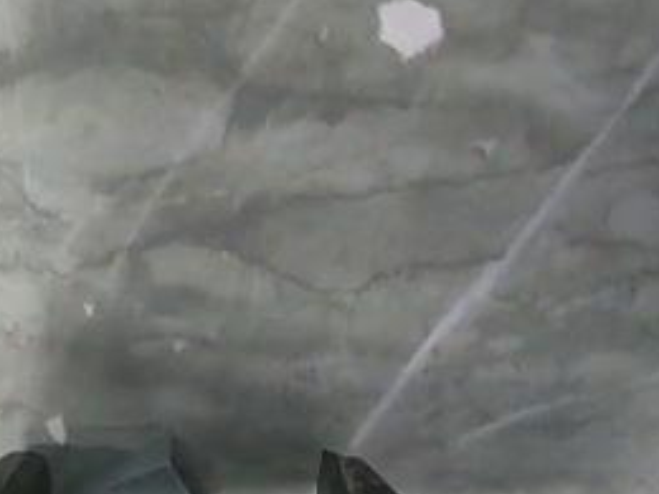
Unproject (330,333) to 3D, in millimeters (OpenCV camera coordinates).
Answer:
(0, 11, 143)

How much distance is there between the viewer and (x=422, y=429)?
5.95 inches

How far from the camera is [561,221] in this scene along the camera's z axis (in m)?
0.14

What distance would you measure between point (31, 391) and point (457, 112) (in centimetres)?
6.5

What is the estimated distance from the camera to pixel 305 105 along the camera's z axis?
0.423 feet

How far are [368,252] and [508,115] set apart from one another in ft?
0.08

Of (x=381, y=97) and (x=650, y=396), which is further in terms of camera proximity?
(x=650, y=396)

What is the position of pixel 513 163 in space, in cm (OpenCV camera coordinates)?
(2.2, -1.0, 13.5)

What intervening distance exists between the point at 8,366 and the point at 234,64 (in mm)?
49

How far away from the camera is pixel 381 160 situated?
13.3 cm

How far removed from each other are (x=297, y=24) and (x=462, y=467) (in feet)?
0.22

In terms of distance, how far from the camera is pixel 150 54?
12.4cm

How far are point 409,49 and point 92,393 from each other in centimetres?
5.9

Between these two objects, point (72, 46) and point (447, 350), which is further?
point (447, 350)

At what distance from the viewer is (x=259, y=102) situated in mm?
128

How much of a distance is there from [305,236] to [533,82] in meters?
0.03

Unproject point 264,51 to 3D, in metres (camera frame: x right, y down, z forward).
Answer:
(-0.008, -0.022, 0.126)

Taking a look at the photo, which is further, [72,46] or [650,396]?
[650,396]

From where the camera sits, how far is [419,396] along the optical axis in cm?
14.9

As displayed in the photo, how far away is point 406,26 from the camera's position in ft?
0.41

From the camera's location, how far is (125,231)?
133mm
